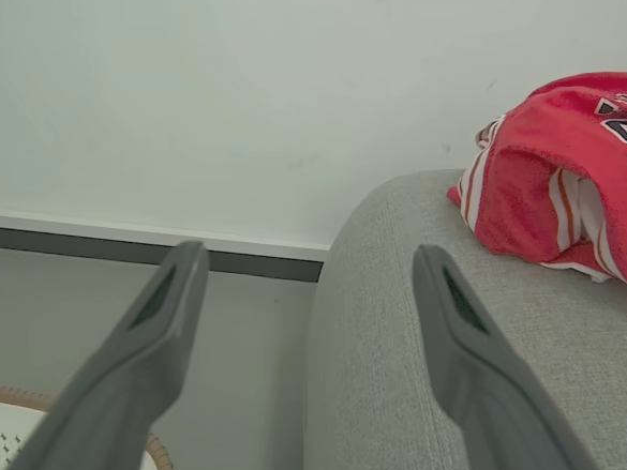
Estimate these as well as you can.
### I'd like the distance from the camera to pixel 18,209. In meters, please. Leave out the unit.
0.75

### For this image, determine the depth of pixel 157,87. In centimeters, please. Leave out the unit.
65

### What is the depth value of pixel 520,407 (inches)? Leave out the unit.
3

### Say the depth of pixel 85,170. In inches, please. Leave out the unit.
28

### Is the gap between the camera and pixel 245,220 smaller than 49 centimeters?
Nope.

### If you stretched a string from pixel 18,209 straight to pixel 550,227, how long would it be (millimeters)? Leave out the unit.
716

